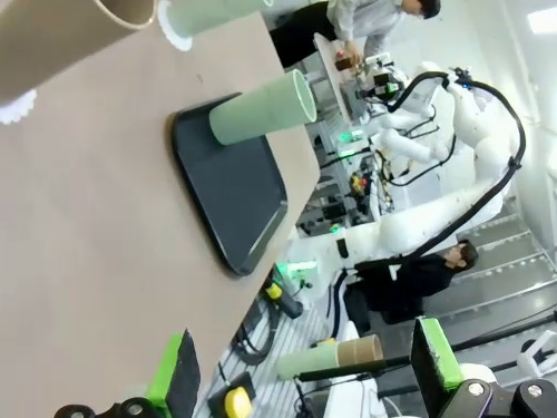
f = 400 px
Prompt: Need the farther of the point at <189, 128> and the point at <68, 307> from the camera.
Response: The point at <189, 128>.

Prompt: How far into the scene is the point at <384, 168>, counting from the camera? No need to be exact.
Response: 285cm.

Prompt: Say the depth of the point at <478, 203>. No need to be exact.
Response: 96cm.

